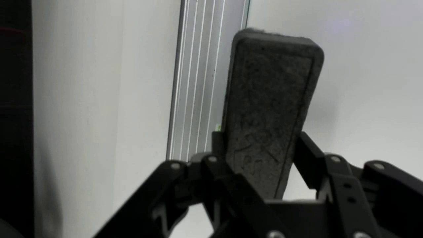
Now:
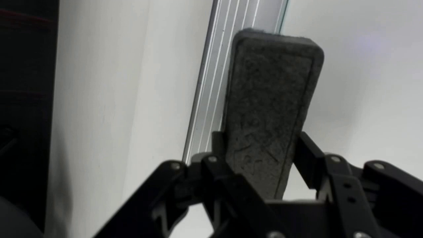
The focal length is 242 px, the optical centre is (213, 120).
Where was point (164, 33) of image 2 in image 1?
[141, 22]
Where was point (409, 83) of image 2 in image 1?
[369, 31]
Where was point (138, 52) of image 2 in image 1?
[117, 45]
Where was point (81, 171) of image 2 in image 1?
[69, 178]
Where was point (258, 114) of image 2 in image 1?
moved
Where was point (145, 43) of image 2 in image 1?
[122, 36]
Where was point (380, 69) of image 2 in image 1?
[343, 23]
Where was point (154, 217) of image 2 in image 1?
on the gripper
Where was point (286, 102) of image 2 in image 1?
moved
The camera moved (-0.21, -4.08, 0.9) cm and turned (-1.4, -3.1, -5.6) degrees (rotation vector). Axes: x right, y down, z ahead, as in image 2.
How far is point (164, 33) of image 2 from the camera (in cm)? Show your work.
In image 1: (141, 22)
Lens distortion: small
Without the rotation = (141, 22) rotated by (1.4, 3.1, 5.6) degrees = (164, 10)
Parallax in y = 10 - 33 = -23 px
Pixels from centre = 10 - 120 = -110 px
Depth = (focal length * move down - pixels from centre * move ahead) / parallax = (242 * (-4.08) - (-110) * 0.9) / (-23) = (-987.36 - (-99)) / (-23) = -888.36 / (-23) = 38.6 cm
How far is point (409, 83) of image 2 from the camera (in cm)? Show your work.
In image 1: (369, 31)
Lens distortion: small
Without the rotation = (369, 31) rotated by (1.4, 3.1, 5.6) degrees = (398, 38)
Parallax in y = 38 - 83 = -45 px
Pixels from centre = 38 - 120 = -82 px
Depth = (focal length * move down - pixels from centre * move ahead) / parallax = (242 * (-4.08) - (-82) * 0.9) / (-45) = (-987.36 - (-73.8)) / (-45) = -913.56 / (-45) = 20.3 cm
